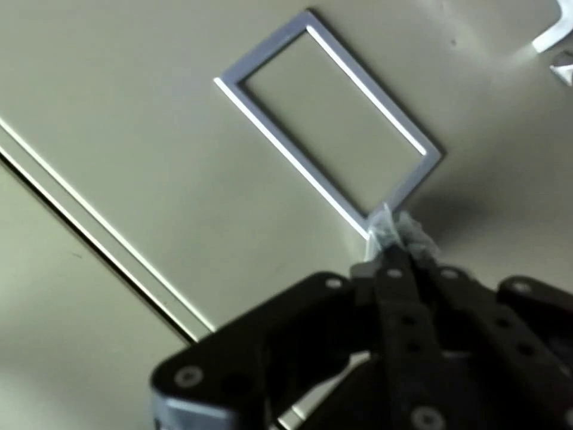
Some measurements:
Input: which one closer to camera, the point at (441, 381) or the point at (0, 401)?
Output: point at (441, 381)
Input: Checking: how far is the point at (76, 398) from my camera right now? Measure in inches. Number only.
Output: 8.0
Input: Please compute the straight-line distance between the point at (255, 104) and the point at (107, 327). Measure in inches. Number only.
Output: 5.2
